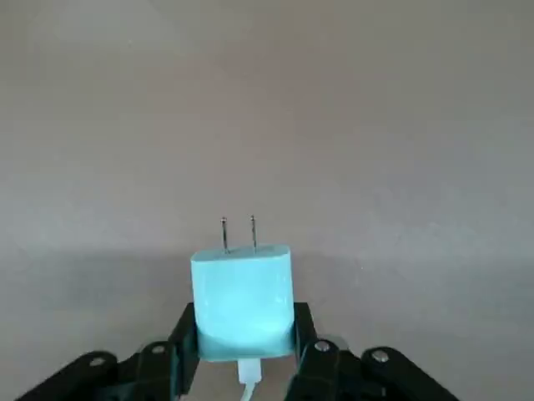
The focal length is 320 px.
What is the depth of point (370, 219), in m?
0.200
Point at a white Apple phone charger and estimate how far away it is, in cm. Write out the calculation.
Position in the image: (243, 287)
Edges: (194, 313), (293, 304)
Size in pixels = sqrt((293 - 194)^2 + (313 - 304)^2) = 99 px
Actual size: about 4.0 cm
Distance from the camera = focal length * actual size / size in pixels = 320 * 4.0 / 99 = 12.9 cm
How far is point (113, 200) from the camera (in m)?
0.207
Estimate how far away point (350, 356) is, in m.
0.107
